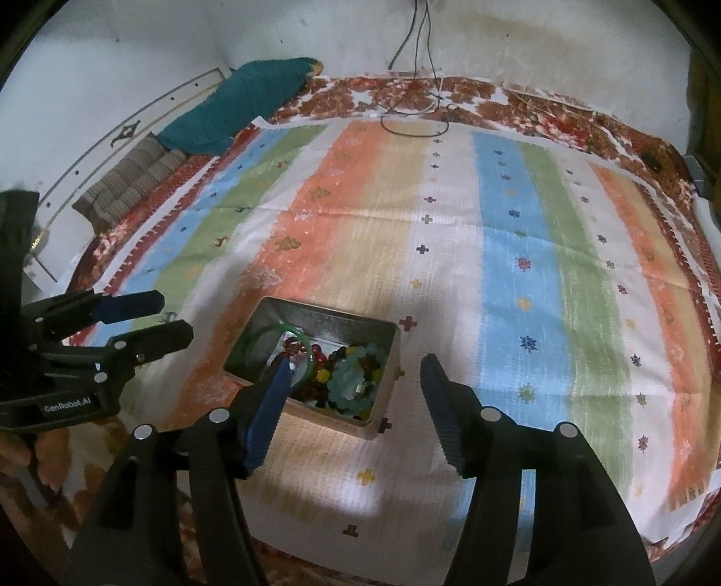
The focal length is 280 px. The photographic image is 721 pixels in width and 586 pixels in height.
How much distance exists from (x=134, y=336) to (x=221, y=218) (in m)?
0.417

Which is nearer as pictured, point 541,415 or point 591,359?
point 541,415

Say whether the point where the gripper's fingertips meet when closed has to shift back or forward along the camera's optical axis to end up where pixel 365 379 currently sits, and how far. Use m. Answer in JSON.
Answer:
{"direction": "forward", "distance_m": 0.138}

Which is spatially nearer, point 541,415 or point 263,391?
point 263,391

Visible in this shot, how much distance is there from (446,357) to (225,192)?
53.7 centimetres

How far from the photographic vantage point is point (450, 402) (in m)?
0.084

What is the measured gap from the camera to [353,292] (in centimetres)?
33.4

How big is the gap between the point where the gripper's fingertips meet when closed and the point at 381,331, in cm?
11.7

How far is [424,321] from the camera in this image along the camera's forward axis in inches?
11.77

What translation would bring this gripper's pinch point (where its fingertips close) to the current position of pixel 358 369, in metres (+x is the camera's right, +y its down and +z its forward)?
(-0.002, 0.037, 0.139)

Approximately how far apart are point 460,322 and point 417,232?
15.0cm

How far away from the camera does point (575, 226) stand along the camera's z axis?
35.7 cm

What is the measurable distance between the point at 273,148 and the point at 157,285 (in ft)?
1.449

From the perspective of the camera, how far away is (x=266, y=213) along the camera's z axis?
44.4 cm

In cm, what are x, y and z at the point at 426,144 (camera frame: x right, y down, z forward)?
(14.8, -33.2, 53.2)

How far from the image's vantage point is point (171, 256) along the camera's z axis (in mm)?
422

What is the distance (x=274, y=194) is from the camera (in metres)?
0.477

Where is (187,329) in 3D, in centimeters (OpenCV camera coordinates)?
(-10.0, 2.0, 13.8)

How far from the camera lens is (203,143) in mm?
670

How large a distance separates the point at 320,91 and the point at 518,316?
0.973 meters

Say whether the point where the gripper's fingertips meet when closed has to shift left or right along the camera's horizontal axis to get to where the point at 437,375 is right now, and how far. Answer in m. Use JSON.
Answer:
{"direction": "right", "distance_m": 0.028}

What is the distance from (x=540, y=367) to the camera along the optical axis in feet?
0.798

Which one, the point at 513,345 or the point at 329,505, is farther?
the point at 513,345

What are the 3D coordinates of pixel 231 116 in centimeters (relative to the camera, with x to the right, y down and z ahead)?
(-40.8, -56.9, 67.9)

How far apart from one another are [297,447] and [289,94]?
105.1 cm

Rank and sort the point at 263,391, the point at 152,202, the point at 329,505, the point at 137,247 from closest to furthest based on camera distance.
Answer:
the point at 263,391, the point at 329,505, the point at 137,247, the point at 152,202

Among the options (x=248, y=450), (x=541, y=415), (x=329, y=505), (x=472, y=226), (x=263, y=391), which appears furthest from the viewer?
(x=472, y=226)
